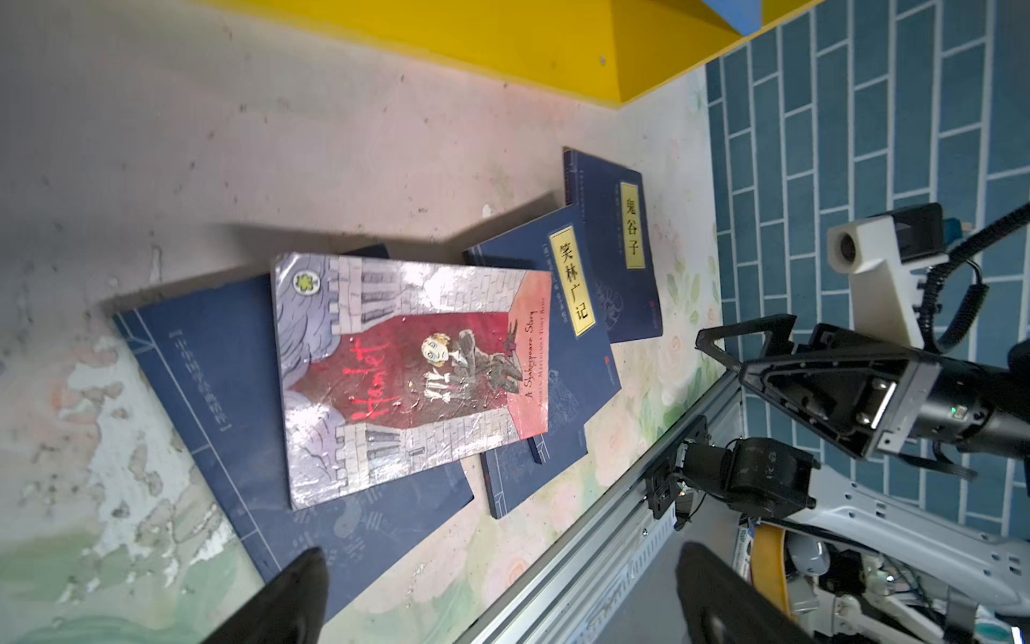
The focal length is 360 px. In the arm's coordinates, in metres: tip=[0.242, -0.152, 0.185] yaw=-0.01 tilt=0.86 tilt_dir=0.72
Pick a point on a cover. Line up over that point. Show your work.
Cover: at (413, 345)
Spot straight below the gripper: (335, 453)
Gap right in the picture ≈ 0.044 m
Gap up in the picture ≈ 0.058 m
Picture right, in the arm's axes = (cos(yaw), sin(yaw)) = (cos(-0.01), sin(-0.01)) = (1.000, -0.010)
Picture up, in the arm's axes = (-sin(yaw), cos(yaw)) = (0.010, 1.000)
Move = gap right × picture right + gap up × picture up = 0.044 × (1.000, -0.010) + 0.058 × (0.010, 1.000) = (0.045, 0.058) m
Target = tip + move = (0.242, -0.152) + (0.045, 0.058) = (0.287, -0.094) m
Distance to move = √(0.045² + 0.058²) = 0.073 m
Lined up before the move (within 0.02 m)? 0.073 ≥ 0.02, so no
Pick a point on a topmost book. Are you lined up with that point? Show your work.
Topmost book: at (602, 186)
Spot straight below the gripper: (335, 453)
Gap right in the picture ≈ 0.266 m
Gap up in the picture ≈ 0.228 m
Picture right, in the arm's axes = (cos(yaw), sin(yaw)) = (cos(-0.01), sin(-0.01)) = (1.000, -0.010)
Picture up, in the arm's axes = (-sin(yaw), cos(yaw)) = (0.010, 1.000)
Move = gap right × picture right + gap up × picture up = 0.266 × (1.000, -0.010) + 0.228 × (0.010, 1.000) = (0.268, 0.225) m
Target = tip + move = (0.242, -0.152) + (0.268, 0.225) = (0.510, 0.073) m
Distance to move = √(0.268² + 0.225²) = 0.350 m
Lined up (within 0.02 m)? 0.350 ≥ 0.02, so no
